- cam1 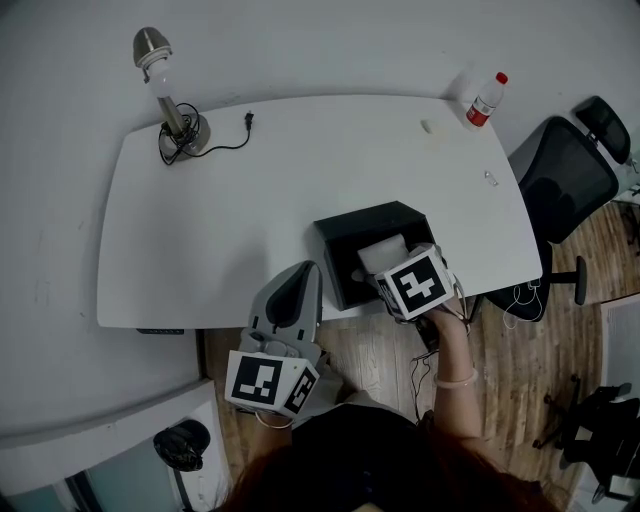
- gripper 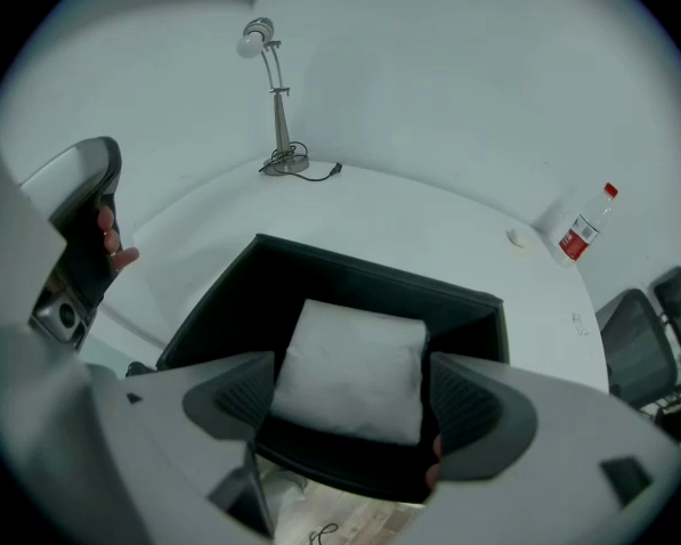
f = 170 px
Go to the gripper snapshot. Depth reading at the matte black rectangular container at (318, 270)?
Looks like 13.5 centimetres.

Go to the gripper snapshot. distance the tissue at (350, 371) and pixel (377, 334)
Around 3.1 centimetres, point to point.

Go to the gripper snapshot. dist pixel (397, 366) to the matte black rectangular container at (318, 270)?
approx 8.9 centimetres

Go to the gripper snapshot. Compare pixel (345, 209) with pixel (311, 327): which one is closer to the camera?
The closer one is pixel (311, 327).

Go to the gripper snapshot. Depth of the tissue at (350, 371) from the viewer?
Around 10.1 centimetres.

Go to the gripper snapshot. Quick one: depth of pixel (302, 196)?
That's 37.8 centimetres.

